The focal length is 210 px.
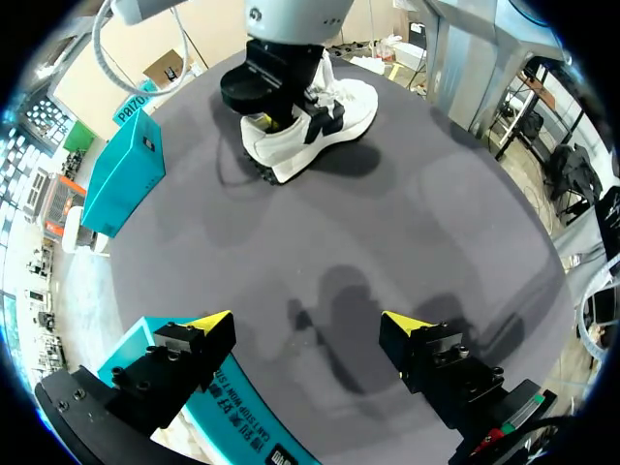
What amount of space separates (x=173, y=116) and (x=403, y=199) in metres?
0.832

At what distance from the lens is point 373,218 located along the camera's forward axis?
0.299 metres

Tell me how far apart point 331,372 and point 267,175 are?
0.328 meters

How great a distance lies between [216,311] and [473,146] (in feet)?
1.958

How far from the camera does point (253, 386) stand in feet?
0.831

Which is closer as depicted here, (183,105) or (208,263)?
(208,263)

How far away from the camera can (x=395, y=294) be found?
10.25 inches

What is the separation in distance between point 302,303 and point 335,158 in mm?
251

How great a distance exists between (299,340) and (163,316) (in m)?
0.291

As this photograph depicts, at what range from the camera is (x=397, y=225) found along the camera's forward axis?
289 mm

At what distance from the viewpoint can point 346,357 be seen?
247mm

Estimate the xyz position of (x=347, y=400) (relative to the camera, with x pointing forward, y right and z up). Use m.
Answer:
(0.224, 0.056, -0.238)

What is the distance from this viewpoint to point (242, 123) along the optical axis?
10.11 inches

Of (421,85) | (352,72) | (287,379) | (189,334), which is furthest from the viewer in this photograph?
(421,85)

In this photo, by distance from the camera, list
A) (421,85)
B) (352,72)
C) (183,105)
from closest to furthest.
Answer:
1. (352,72)
2. (183,105)
3. (421,85)

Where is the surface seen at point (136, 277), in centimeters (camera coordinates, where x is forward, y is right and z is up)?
(36.6, -42.6, -10.1)

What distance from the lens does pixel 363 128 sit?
333 mm

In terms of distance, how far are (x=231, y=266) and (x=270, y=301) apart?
91 millimetres

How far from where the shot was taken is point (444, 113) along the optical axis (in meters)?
0.336

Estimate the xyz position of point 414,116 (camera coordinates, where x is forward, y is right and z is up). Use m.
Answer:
(0.346, 0.230, 0.261)

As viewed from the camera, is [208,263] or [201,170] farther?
[201,170]

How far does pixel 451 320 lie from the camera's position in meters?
0.229

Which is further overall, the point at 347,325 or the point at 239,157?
the point at 239,157
